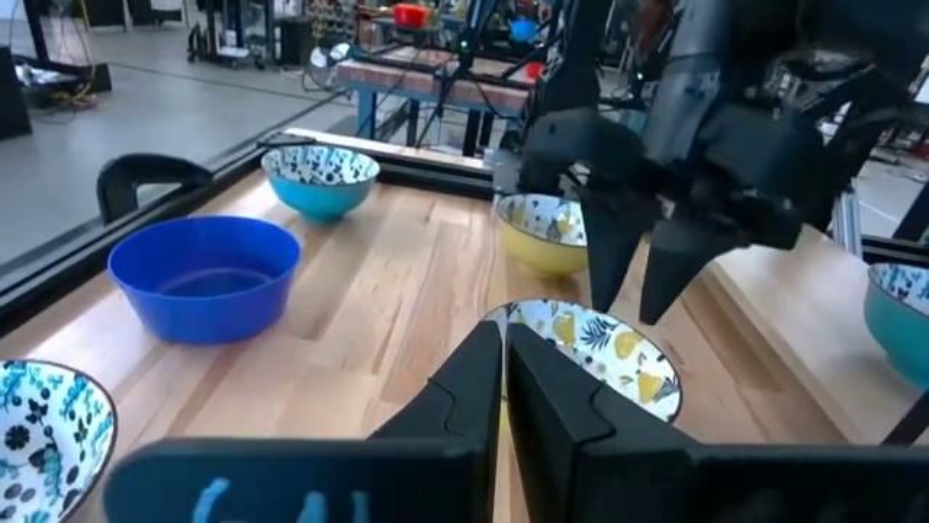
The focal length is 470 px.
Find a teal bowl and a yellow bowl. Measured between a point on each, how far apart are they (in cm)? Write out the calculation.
Teal bowl: pixel (321, 188), depth: about 45.2 cm
Yellow bowl: pixel (527, 237), depth: about 42.4 cm
Gap in the image plane: about 20.0 cm
Depth gap = 45.2 - 42.4 = 2.8 cm
Total distance = sqrt(gap in the image plane^2 + depth gap^2) = sqrt(20.0^2 + 2.8^2) = 20.2 cm
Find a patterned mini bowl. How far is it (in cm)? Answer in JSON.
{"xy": [55, 404], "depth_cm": 20.6}
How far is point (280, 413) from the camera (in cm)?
27.0
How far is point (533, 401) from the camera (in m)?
0.08
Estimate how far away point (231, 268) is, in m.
0.39
